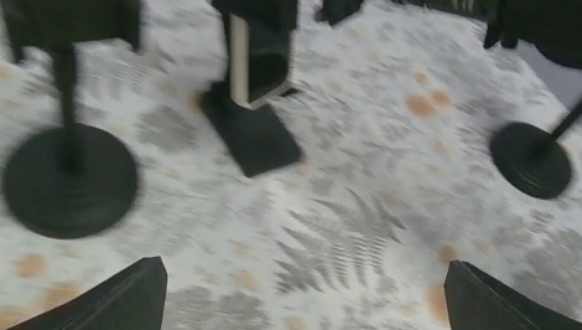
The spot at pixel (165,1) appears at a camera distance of 65.1 cm.
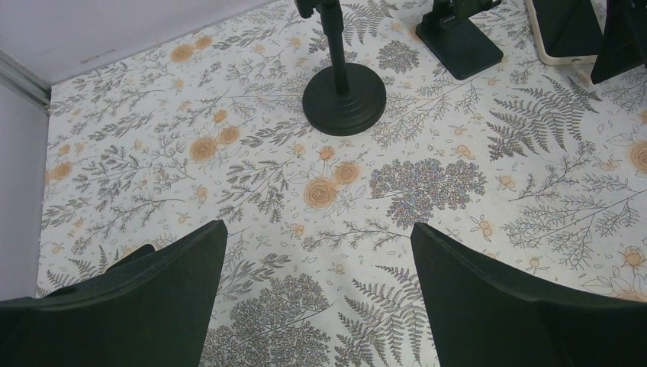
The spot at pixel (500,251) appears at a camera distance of 34.0 cm.
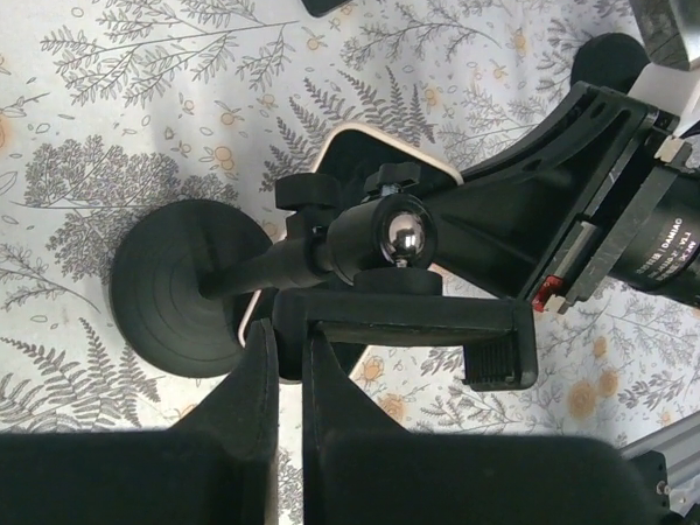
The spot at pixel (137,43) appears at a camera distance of 30.5 cm.
